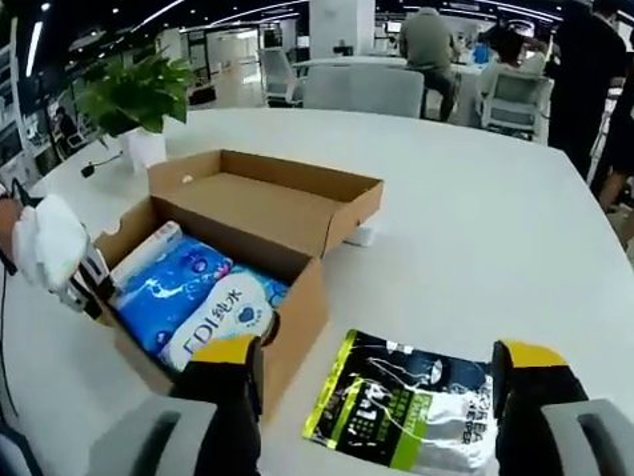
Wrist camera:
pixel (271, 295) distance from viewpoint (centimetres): 25
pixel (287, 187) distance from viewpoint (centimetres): 41
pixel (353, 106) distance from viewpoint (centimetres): 92
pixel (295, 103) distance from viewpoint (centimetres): 237
